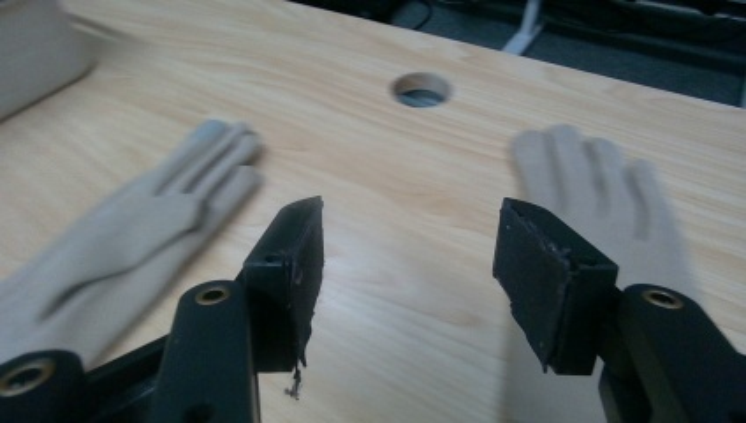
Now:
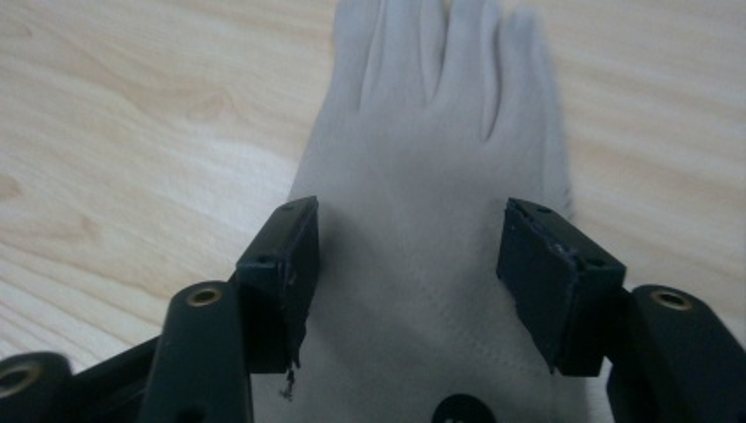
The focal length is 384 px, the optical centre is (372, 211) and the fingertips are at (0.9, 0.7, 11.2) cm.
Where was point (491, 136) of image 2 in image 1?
[644, 237]
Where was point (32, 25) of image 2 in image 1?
[304, 142]
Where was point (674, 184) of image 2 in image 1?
out of view
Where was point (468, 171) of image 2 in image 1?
[627, 258]
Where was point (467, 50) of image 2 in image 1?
[615, 182]
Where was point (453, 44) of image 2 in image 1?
[607, 177]
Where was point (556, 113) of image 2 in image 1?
[678, 224]
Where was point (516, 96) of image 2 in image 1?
[656, 214]
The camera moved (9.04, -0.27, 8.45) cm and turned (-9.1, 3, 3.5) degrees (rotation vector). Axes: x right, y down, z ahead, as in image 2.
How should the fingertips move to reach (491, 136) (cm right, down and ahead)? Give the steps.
In image 1: (644, 237)
Lens distortion: small
Corrected for the turn = (644, 237) rotated by (9.1, -3, -3.5) degrees = (615, 160)
Parallax in x = 615 − 491 = 124 px
Pixels from centre = 615 − 372 = 243 px
Depth = (focal length × move right − pixels from centre × move ahead) ÷ parallax = (384 × 9.04 − 243 × 8.45) ÷ 124 = (3471.36 − 2053.35) ÷ 124 = 1418.01 ÷ 124 = 11.4 cm
Right of the camera = (x − centre x) × depth ÷ focal length = (491 − 372) × 11.4 ÷ 384 = 3.5 cm
Down from the camera = (y − centre y) × depth ÷ focal length = (136 − 211) × 11.4 ÷ 384 = -2.2 cm
From the fingertips = (right, down, depth) − fingertips = (3.5, -2.2, 11.4) − (0.9, 0.7, 11.2) = (2.6, -2.9, 0.2) cm
Would the fingertips close on that exact spot? no
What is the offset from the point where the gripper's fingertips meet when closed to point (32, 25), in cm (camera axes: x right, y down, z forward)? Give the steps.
In image 1: (304, 142)
Lens distortion: small
Corrected for the turn = (304, 142) rotated by (9.1, -3, -3.5) degrees = (273, 81)
Parallax in x = 273 − 32 = 241 px
Pixels from centre = 273 − 372 = -99 px
Depth = (focal length × move right − pixels from centre × move ahead) ÷ parallax = (384 × 9.04 − (-99) × 8.45) ÷ 241 = (3471.36 − (-836.55)) ÷ 241 = 4307.91 ÷ 241 = 17.9 cm
Right of the camera ≈ -16.0 cm
Down from the camera ≈ -8.7 cm
From the fingertips = (right, down, depth) − fingertips = (-16.0, -8.7, 17.9) − (0.9, 0.7, 11.2) = (-16.9, -9.4, 6.7) cm
Would the fingertips close on that exact spot? no
